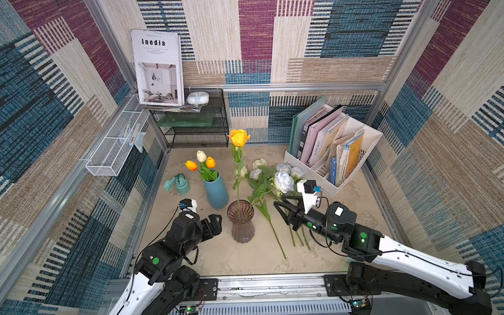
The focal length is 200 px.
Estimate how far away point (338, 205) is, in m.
0.500
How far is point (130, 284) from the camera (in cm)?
45.2
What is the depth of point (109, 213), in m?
0.784
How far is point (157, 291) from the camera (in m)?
0.466
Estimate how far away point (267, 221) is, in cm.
91.3
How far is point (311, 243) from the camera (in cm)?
86.5
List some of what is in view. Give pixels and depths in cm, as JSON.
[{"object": "yellow orange tulip", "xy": [210, 162], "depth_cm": 72.2}, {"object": "white tulip", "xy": [201, 156], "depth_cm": 74.6}, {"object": "orange red tulip", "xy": [192, 166], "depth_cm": 74.3}, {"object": "blue cylindrical vase", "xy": [215, 189], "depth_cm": 81.3}, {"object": "teal small watering can", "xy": [182, 186], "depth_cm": 97.7}, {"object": "white file organizer", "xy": [329, 148], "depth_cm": 100.8}]
